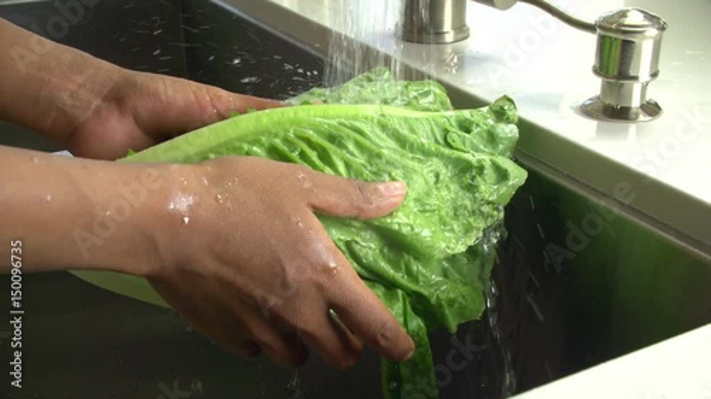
Let me know whether the romaine lettuce located at (432,209) exceeds 8.9 cm in width. yes
I'd like the distance from the camera to the romaine lettuce located at (432,209). Roughly is fine. 78 cm
